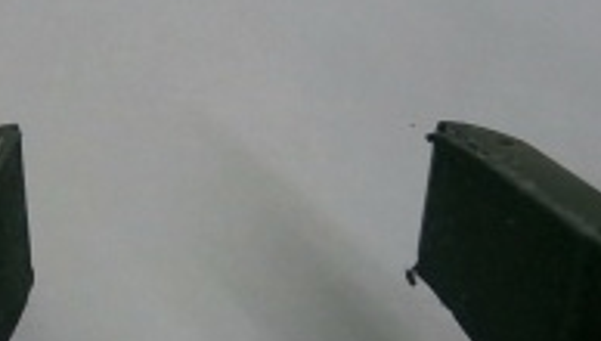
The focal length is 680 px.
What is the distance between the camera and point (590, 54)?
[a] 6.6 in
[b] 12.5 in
a

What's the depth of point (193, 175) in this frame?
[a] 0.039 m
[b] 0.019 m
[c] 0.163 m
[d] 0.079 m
c

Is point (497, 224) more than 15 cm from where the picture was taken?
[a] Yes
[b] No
b

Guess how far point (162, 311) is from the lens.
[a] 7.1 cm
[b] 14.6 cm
b

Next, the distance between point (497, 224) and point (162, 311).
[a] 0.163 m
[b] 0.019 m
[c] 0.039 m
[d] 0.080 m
d

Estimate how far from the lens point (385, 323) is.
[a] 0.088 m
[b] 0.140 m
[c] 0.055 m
b

